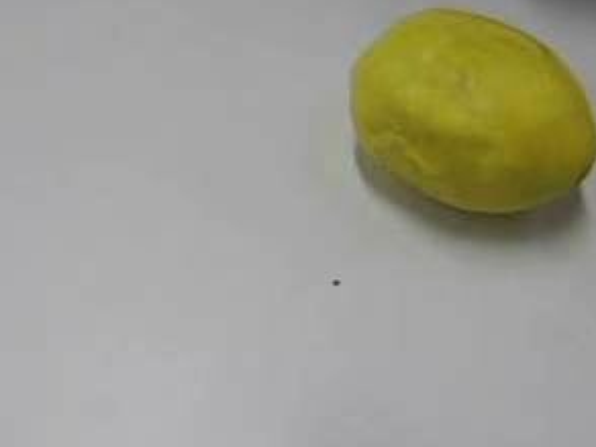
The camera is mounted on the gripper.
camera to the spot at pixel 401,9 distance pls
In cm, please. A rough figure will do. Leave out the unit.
41
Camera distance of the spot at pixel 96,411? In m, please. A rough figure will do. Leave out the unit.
0.32
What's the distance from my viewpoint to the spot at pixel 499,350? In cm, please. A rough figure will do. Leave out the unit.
33
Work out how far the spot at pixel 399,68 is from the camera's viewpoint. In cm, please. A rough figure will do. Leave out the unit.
32
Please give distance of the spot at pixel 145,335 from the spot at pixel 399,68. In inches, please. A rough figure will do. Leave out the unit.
5
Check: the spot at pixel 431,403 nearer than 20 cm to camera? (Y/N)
N.
